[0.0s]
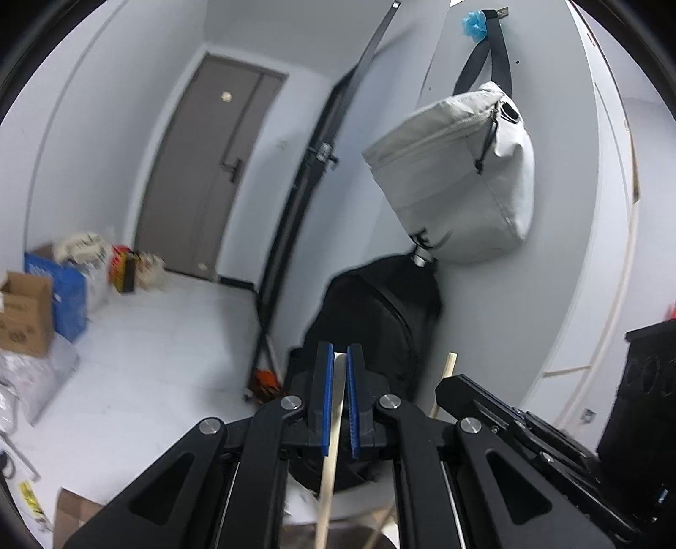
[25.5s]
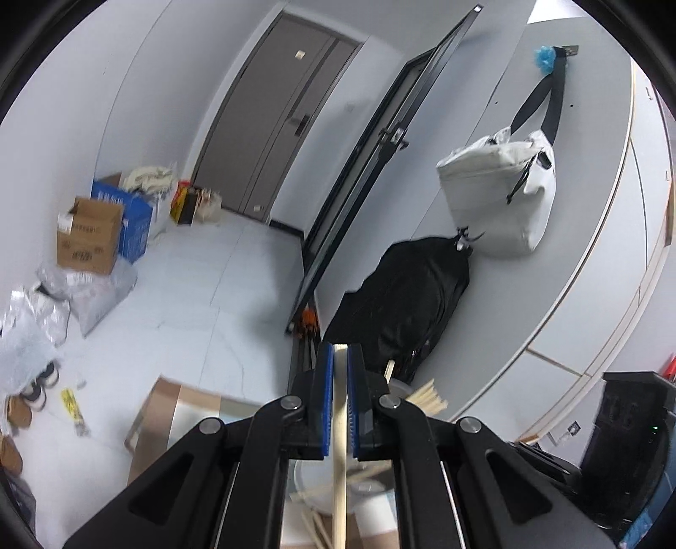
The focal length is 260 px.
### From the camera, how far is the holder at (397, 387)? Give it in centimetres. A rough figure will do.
28 cm

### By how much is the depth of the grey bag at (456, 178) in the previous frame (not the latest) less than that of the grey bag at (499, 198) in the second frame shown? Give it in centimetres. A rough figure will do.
9 cm

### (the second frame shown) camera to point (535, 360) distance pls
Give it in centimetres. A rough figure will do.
43 cm

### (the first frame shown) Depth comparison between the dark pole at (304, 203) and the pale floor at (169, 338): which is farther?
The pale floor

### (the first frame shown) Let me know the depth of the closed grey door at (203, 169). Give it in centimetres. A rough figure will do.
180 cm

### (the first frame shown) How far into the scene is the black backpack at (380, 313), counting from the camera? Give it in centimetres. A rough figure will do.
37 cm

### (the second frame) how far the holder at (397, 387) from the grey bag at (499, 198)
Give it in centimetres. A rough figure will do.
33 cm

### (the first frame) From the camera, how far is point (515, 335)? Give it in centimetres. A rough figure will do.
29 cm

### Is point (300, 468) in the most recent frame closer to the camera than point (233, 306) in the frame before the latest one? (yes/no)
Yes

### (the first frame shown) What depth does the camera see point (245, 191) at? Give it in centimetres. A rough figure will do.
199 cm

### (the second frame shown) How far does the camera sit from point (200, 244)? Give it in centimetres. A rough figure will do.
146 cm

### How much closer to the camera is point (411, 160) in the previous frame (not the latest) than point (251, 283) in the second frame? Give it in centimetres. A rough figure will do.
115 cm

